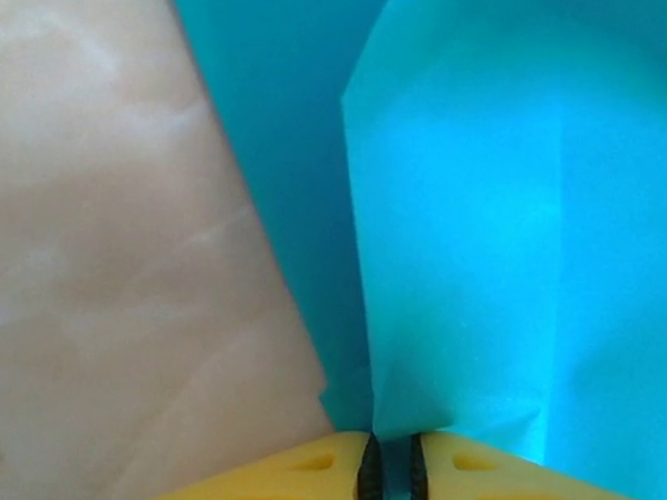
For this image, is point 546,313 less than 8 inches away from the camera?
(1) No
(2) Yes
-> 2
For this image, is point 516,239 less than 3 inches away from the camera?
(1) No
(2) Yes
-> 1
For this image, is point 222,433 less than 7.7 inches away from the camera?
(1) Yes
(2) No
-> 1
For this image, is point 202,107 less than 1.5 inches away from the camera?
(1) No
(2) Yes
-> 1
For this image, is point 518,169 less than 5.9 inches away from the camera?
(1) No
(2) Yes
-> 2
For this image, is point 294,304 less than 6 inches away from the camera?
(1) No
(2) Yes
-> 2
